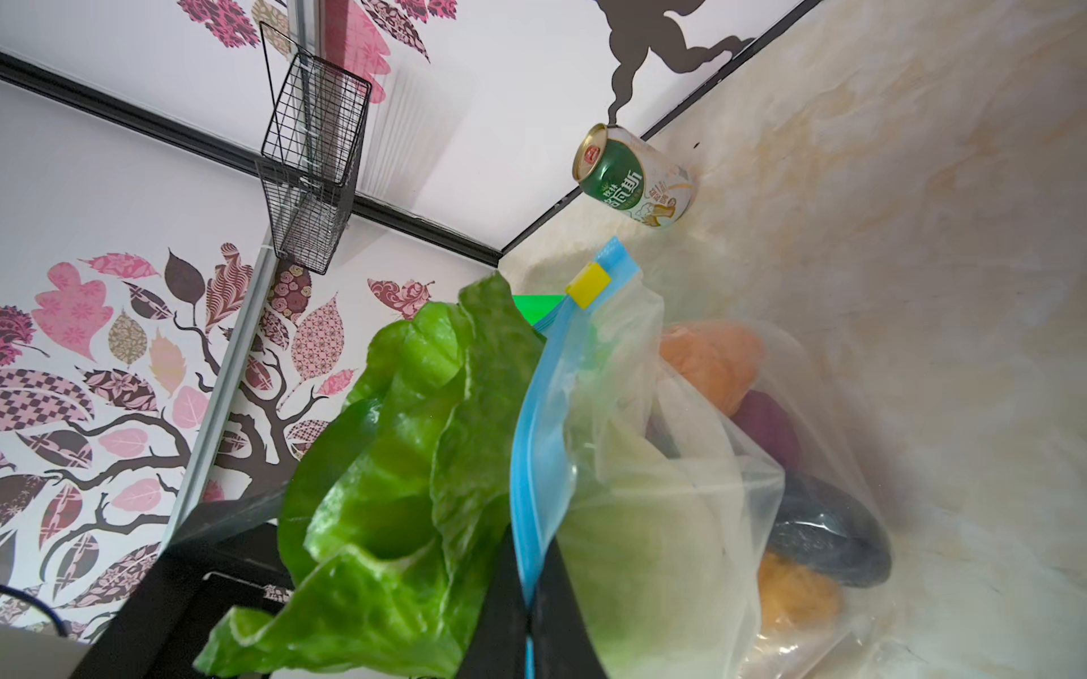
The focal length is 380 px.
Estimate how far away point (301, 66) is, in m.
0.484
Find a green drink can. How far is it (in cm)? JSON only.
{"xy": [624, 173], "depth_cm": 35.5}
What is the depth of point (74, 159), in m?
0.627
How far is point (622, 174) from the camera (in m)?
0.355
